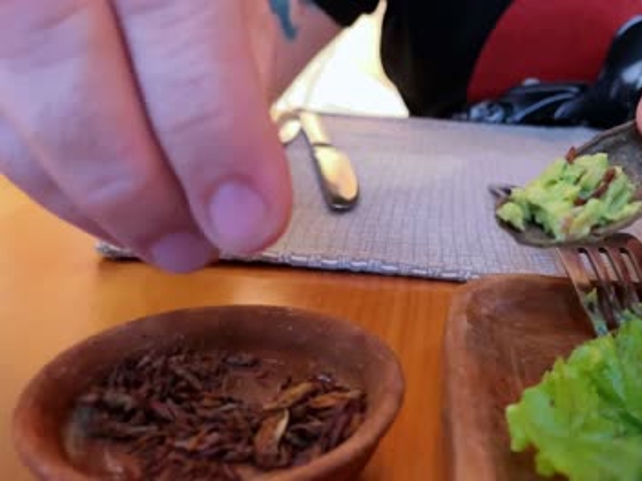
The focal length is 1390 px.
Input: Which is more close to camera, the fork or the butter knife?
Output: fork
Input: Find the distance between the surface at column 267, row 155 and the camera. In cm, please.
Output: 46.4
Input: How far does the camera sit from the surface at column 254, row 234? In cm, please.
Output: 46.9
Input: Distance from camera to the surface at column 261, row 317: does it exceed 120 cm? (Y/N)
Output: N
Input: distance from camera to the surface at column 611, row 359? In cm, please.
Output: 52.8
